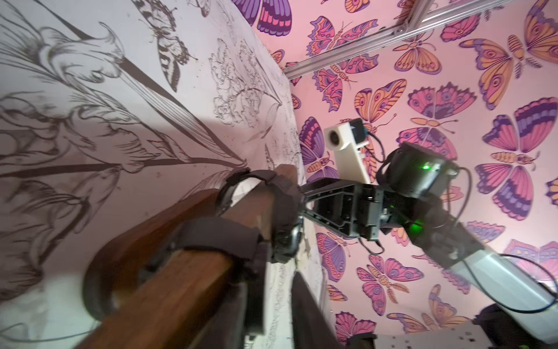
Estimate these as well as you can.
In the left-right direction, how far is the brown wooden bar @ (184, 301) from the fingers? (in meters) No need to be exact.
0.03m left
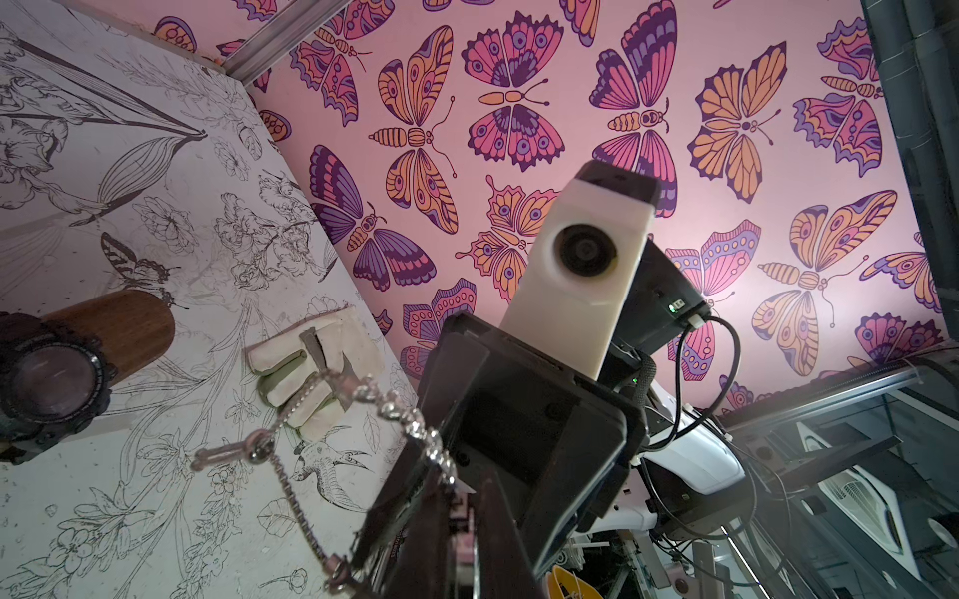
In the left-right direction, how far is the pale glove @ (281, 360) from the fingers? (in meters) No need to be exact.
0.23m left
